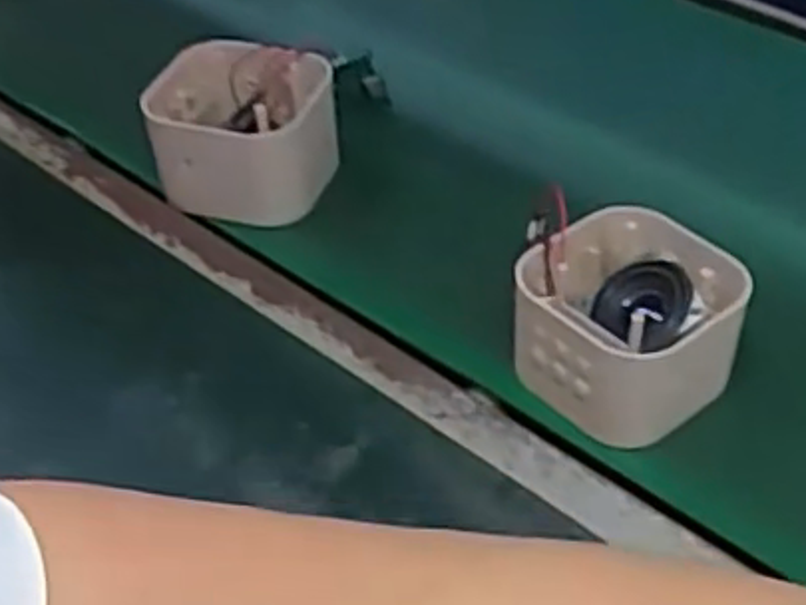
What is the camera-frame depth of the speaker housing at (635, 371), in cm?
52.3
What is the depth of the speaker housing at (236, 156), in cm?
62.5
